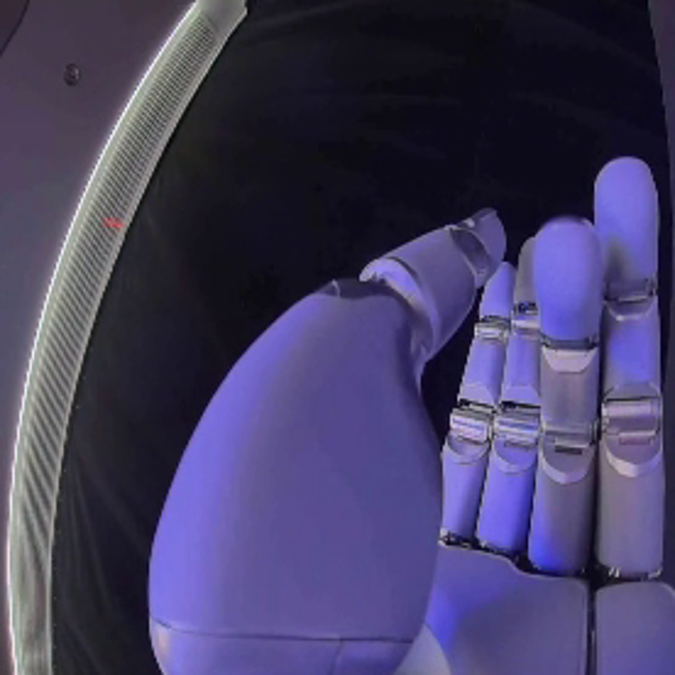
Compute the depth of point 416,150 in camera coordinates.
Its depth is about 729 mm.
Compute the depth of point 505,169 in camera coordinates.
Its depth is about 628 mm.
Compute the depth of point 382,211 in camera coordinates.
Its depth is about 730 mm.
